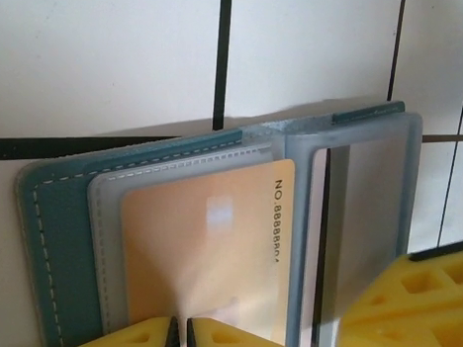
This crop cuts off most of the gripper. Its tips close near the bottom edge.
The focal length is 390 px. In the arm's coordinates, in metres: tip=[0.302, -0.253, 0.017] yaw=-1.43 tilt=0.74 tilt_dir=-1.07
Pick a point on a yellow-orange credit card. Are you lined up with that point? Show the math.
Yellow-orange credit card: at (207, 241)
Where the gripper would land if lowered vertically: (177, 333)
Error right in the picture ≈ 0.009 m
Error up in the picture ≈ 0.022 m
Picture right, in the arm's axes = (cos(yaw), sin(yaw)) = (cos(-1.43), sin(-1.43)) = (0.140, -0.990)
Picture up, in the arm's axes = (-sin(yaw), cos(yaw)) = (0.990, 0.140)
Move = error right * picture right + error up * picture up = 0.009 * (0.140, -0.990) + 0.022 * (0.990, 0.140) = (0.023, -0.006) m
Goal = tip + move = (0.302, -0.253) + (0.023, -0.006) = (0.325, -0.259) m
Distance to move = sqrt(0.023^2 + (-0.006)^2) = 0.024 m
Lined up (within 0.02 m)? 0.024 >= 0.02, so no
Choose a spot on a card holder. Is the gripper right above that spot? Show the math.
Card holder: at (59, 250)
Where the gripper would land if lowered vertically: (177, 333)
Error right in the picture ≈ -0.025 m
Error up in the picture ≈ 0.027 m
Picture right, in the arm's axes = (cos(yaw), sin(yaw)) = (cos(-1.43), sin(-1.43)) = (0.140, -0.990)
Picture up, in the arm's axes = (-sin(yaw), cos(yaw)) = (0.990, 0.140)
Move = error right * picture right + error up * picture up = -0.025 * (0.140, -0.990) + 0.027 * (0.990, 0.140) = (0.023, 0.029) m
Goal = tip + move = (0.302, -0.253) + (0.023, 0.029) = (0.325, -0.224) m
Distance to move = sqrt(0.023^2 + 0.029^2) = 0.037 m
Lined up (within 0.02 m)? 0.037 >= 0.02, so no
